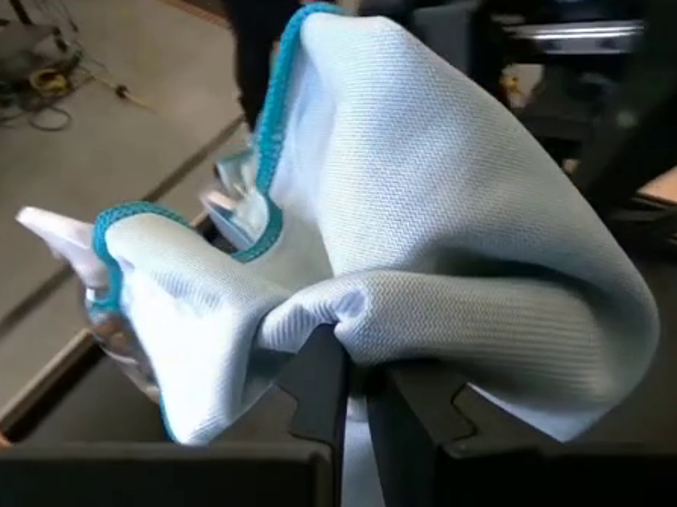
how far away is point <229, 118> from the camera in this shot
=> Around 2.378 m.
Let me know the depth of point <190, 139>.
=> 2.294 m, roughly.
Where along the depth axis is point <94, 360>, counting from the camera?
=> 0.576 m or so.
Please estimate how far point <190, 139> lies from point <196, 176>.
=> Close to 0.277 m.
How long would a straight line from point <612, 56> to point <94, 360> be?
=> 0.594 m or so.
